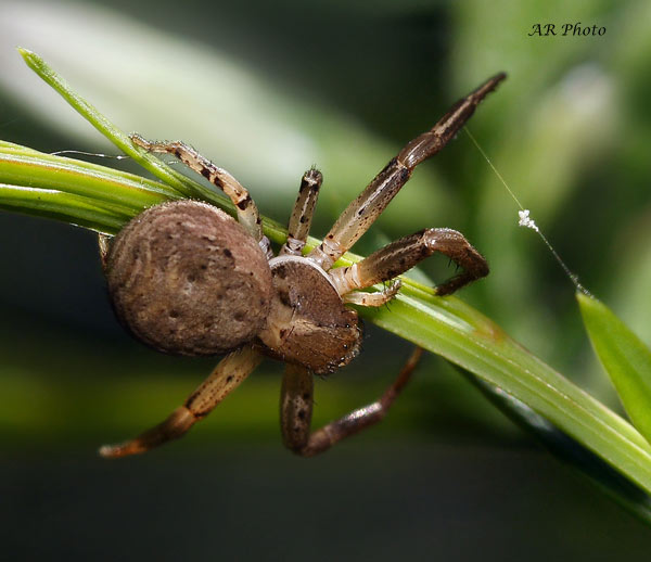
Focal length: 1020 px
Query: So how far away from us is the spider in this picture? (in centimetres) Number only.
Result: 2.7
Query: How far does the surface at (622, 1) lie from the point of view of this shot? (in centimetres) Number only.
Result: 3.1
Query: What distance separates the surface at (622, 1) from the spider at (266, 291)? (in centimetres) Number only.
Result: 1.4
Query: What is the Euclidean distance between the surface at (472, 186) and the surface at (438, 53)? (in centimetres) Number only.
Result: 0.7
